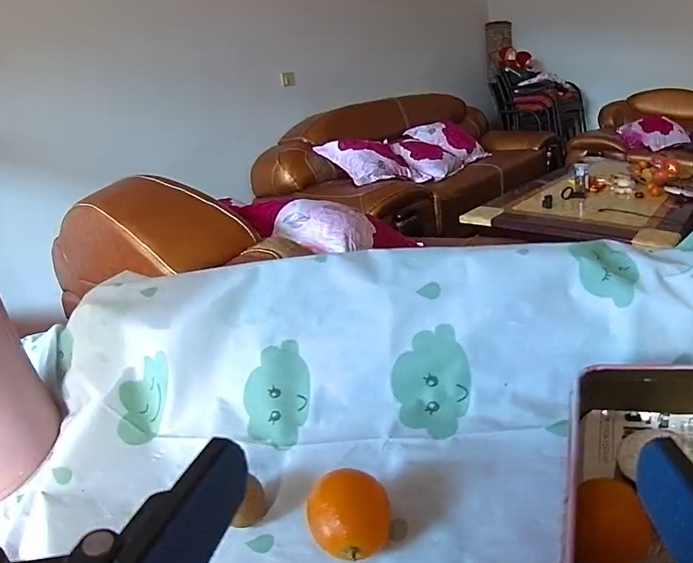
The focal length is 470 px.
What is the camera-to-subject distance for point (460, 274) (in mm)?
279

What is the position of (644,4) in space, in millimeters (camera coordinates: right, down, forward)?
(2433, -2523, 2982)

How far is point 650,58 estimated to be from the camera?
3.14m

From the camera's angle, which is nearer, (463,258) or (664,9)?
(463,258)

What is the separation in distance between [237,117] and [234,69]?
0.28 metres

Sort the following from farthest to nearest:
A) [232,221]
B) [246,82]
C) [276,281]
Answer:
1. [246,82]
2. [232,221]
3. [276,281]

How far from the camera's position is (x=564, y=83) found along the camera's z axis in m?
3.73

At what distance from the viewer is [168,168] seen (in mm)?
2311

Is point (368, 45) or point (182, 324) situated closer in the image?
point (182, 324)

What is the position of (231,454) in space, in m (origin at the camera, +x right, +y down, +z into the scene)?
(-0.028, 0.039, 0.101)

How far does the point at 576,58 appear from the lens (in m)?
3.62

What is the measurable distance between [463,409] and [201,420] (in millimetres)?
158

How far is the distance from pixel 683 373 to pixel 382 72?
135.83 inches

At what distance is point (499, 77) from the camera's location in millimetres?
3776

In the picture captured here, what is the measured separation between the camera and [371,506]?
17.4 cm

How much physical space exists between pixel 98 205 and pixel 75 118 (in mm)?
1090

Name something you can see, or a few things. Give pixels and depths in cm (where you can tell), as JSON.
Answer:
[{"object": "small brownish fruit", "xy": [249, 501]}, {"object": "round orange fruit", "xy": [349, 513], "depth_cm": 17.0}]

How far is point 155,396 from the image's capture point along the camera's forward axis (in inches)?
11.25
